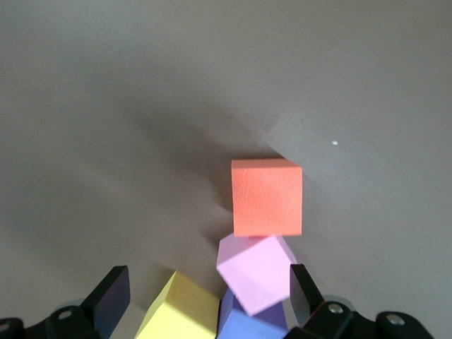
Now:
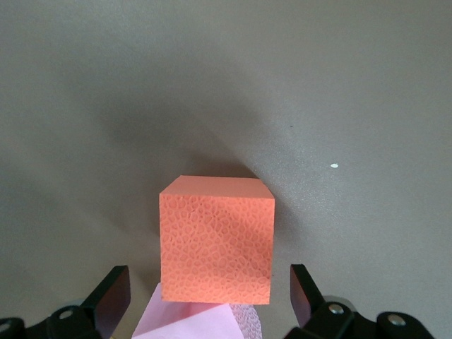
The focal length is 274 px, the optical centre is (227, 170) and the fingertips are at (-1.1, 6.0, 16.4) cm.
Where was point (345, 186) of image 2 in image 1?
[344, 156]
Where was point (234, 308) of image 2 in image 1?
[278, 238]
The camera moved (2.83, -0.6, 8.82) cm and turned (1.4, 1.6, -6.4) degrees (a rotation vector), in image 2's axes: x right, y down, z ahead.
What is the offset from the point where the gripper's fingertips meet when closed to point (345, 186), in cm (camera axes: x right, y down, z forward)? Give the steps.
Same point in image 1: (344, 156)
Lens distortion: small
Without the rotation = (344, 156) rotated by (-1.4, -1.6, 6.4) degrees = (335, 175)
Disparity in y = 175 - 186 = -11 px
Pixels from centre = 175 - 170 = 5 px
Depth = (focal length * move down - pixels from centre * move ahead) / disparity = (274 * (-0.6) - 5 * 8.82) / (-11) = (-164.4 - 44.1) / (-11) = -208.5 / (-11) = 19.0 cm
Right of the camera = (x - centre x) * depth / focal length = (345 - 227) * 19.0 / 274 = 8.2 cm
Down from the camera = (y - centre y) * depth / focal length = (186 - 170) * 19.0 / 274 = 1.1 cm
Offset = (right, down, depth) - fingertips = (8.2, 1.1, 19.0) - (-1.1, 6.0, 16.4) = (9.3, -4.9, 2.6) cm
Is that point where the fingertips would close? no
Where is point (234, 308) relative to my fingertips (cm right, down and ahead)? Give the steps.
Same point in image 1: (278, 238)
Lens distortion: small
Without the rotation = (278, 238) rotated by (-1.4, -1.6, 6.4) degrees = (262, 250)
Disparity in y = 250 - 308 = -58 px
Pixels from centre = 250 - 170 = 80 px
Depth = (focal length * move down - pixels from centre * move ahead) / disparity = (274 * (-0.6) - 80 * 8.82) / (-58) = (-164.4 - 705.6) / (-58) = -870 / (-58) = 15.0 cm
Right of the camera = (x - centre x) * depth / focal length = (234 - 227) * 15.0 / 274 = 0.4 cm
Down from the camera = (y - centre y) * depth / focal length = (308 - 170) * 15.0 / 274 = 7.6 cm
Offset = (right, down, depth) - fingertips = (0.4, 7.6, 15.0) - (-1.1, 6.0, 16.4) = (1.5, 1.6, -1.4) cm
Is that point where the fingertips would close? maybe
